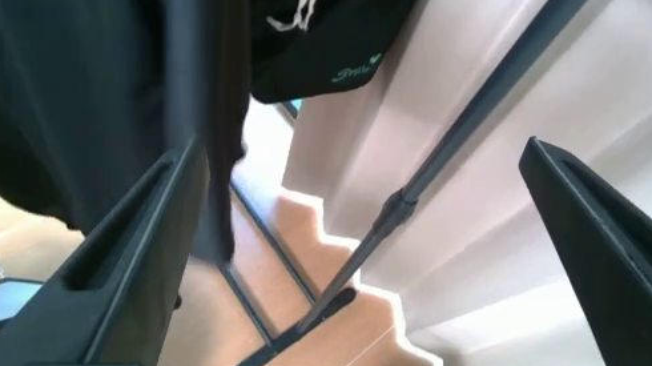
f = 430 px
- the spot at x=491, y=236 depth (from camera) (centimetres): 82.4
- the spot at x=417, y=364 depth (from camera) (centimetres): 122.2
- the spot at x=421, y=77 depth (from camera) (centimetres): 71.3
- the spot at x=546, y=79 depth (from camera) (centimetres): 55.0
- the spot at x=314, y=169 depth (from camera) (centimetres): 116.0
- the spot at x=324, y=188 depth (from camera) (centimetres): 123.2
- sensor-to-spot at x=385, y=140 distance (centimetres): 86.7
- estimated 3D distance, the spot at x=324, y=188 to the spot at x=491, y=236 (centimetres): 52.9
